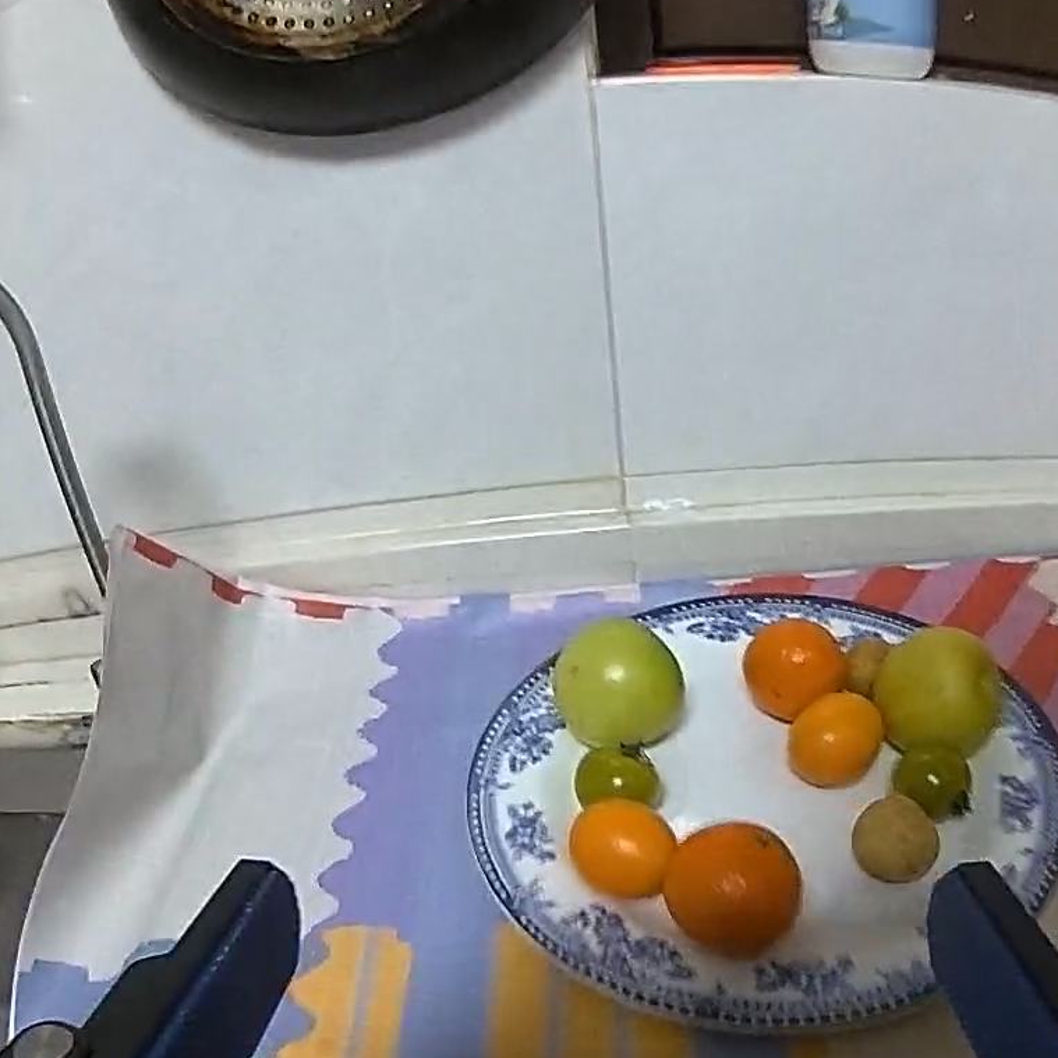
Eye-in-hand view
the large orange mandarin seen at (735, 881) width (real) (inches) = 1.5
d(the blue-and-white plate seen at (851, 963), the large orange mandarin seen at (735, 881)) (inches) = 1.7
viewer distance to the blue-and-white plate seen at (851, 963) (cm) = 23.0
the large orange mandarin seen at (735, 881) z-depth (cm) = 23.2
